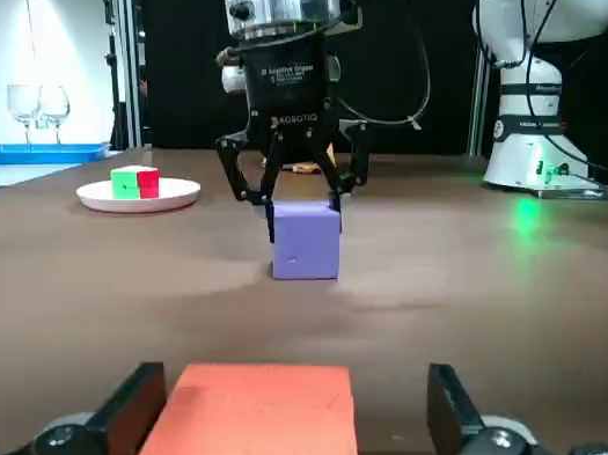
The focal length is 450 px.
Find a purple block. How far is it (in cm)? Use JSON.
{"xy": [306, 239], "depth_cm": 40.3}
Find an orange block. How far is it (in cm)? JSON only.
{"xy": [261, 427], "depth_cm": 13.5}
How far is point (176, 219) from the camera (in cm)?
61.3
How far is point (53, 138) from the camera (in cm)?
131.6
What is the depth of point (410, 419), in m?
0.230
